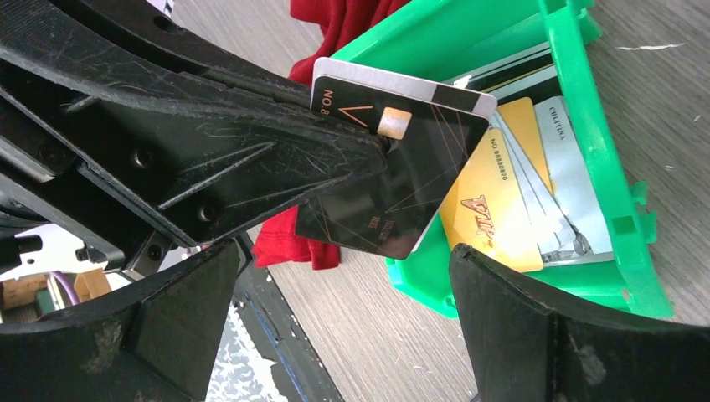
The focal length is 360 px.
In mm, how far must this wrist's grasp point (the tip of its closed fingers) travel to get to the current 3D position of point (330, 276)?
219

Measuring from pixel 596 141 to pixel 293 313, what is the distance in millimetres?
351

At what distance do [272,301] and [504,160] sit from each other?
32.3 centimetres

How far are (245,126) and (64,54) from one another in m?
0.05

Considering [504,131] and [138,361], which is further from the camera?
[504,131]

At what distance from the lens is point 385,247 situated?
0.518 ft

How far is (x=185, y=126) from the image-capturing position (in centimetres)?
11.6

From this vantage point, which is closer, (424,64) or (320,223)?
(320,223)

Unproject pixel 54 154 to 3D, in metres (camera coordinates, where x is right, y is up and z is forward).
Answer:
(-0.086, 0.015, 0.104)

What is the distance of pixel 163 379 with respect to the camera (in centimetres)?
9.0

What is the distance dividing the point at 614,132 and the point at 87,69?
23.5cm

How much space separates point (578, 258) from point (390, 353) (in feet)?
0.63

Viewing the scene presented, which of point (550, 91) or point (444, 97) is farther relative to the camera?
point (550, 91)

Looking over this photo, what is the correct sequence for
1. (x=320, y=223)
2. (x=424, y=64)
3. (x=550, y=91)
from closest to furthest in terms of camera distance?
(x=320, y=223) → (x=550, y=91) → (x=424, y=64)

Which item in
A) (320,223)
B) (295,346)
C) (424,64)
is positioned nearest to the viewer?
(320,223)

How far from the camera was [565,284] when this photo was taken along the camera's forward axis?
0.616 ft

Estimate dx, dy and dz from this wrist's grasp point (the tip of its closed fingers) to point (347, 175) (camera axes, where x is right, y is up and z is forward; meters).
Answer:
(0.002, 0.028, -0.025)

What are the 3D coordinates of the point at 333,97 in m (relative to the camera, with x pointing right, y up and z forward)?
(-0.005, 0.033, 0.111)

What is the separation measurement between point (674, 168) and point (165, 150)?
0.23 meters

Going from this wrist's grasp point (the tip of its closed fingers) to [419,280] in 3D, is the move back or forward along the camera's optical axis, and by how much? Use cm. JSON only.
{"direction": "forward", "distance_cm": 6.9}

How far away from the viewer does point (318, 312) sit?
1.255 feet

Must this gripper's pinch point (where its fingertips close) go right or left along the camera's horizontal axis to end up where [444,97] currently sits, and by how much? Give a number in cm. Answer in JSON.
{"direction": "right", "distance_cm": 3.0}

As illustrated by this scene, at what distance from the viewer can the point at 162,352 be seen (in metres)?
0.09

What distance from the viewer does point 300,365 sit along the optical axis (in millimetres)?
422

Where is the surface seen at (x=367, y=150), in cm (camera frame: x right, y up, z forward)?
(0.5, 1.8, 11.7)

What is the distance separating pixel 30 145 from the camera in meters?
0.10

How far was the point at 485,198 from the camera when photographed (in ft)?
0.72
